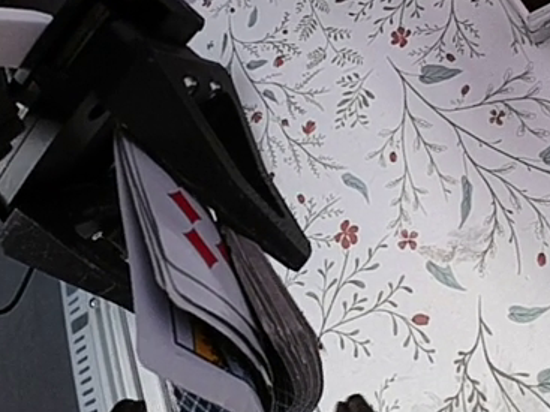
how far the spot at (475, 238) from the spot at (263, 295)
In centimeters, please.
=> Around 22.9 centimetres.
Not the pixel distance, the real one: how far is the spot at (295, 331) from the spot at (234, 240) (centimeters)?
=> Best guess: 3.6 centimetres.
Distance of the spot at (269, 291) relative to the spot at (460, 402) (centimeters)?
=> I'd say 21.8 centimetres.
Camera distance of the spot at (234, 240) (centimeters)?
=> I'd estimate 14.0 centimetres.
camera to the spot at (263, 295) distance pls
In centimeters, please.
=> I'd estimate 12.1 centimetres.
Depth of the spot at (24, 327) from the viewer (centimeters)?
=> Roughly 53.5 centimetres from the viewpoint.
